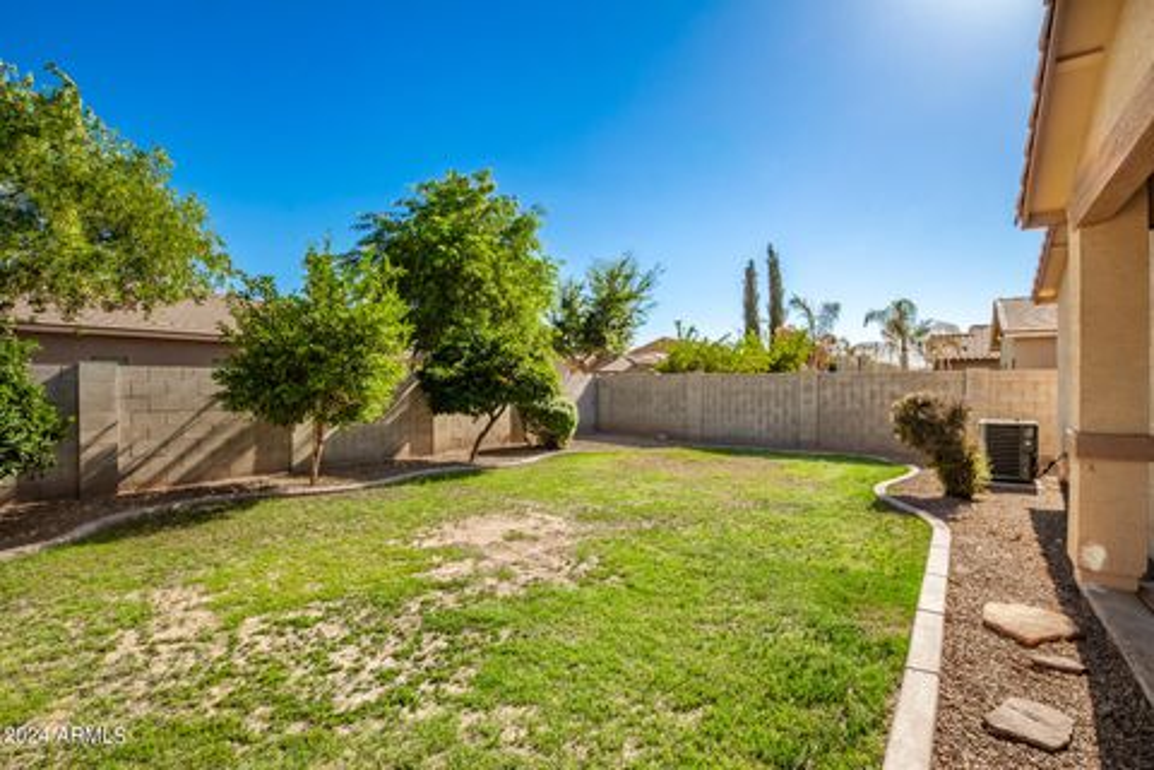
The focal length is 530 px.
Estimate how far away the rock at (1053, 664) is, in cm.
309.3
